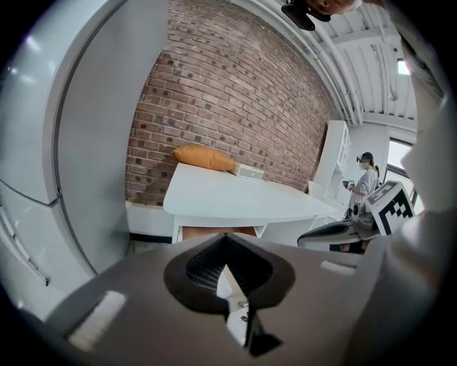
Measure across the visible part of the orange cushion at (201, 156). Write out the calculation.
Physical size ~ 35.4 cm
Endpoints: (174, 150), (234, 164)
Size in the image = sqrt((234 - 174)**2 + (164 - 150)**2) = 62 px
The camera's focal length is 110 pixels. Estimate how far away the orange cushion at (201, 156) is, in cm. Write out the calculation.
Depth = focal length * physical size / size in the image = 110 * 35.4 / 62 = 62.8 cm
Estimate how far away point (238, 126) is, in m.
0.78
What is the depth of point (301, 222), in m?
0.68
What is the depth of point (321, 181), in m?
1.29
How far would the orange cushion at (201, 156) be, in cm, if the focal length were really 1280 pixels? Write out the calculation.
Depth = focal length * physical size / size in the image = 1280 * 35.4 / 62 = 730.8 cm
